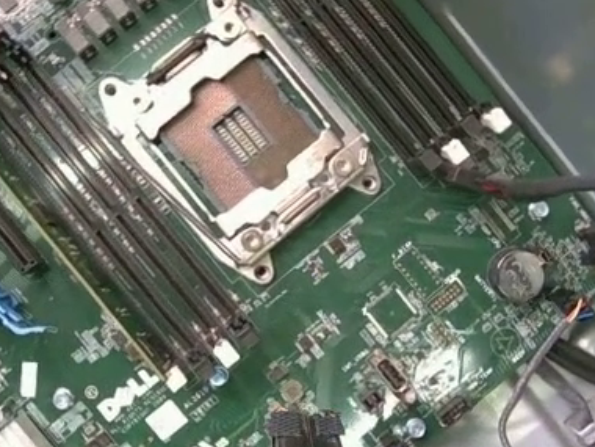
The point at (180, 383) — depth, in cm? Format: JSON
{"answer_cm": 22}

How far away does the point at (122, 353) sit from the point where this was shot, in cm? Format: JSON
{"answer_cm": 24}

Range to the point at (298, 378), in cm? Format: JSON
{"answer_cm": 25}

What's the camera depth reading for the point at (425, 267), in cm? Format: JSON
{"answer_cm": 25}

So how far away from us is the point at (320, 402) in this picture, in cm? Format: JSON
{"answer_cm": 24}

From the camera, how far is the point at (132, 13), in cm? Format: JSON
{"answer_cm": 24}

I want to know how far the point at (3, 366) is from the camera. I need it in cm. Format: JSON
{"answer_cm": 24}

